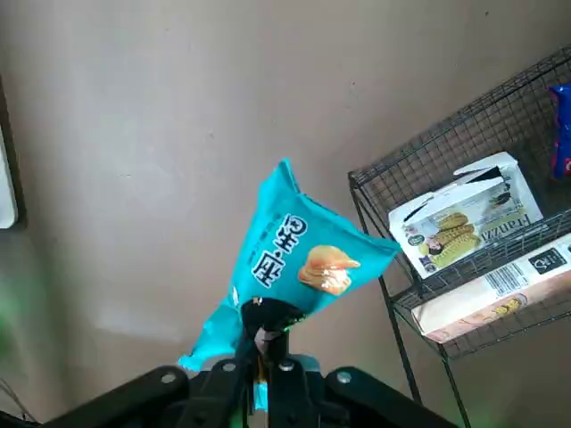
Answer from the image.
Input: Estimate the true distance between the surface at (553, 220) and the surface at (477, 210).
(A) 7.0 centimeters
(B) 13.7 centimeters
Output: A
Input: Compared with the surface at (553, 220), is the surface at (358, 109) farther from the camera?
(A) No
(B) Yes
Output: B
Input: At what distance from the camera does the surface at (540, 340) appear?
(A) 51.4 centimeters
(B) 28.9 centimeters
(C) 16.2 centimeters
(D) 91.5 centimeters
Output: A
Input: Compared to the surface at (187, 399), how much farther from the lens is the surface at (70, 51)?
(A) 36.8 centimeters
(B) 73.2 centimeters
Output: A
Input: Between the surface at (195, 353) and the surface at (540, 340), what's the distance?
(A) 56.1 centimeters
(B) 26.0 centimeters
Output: A
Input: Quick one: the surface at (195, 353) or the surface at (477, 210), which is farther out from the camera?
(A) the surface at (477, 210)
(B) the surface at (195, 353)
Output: A
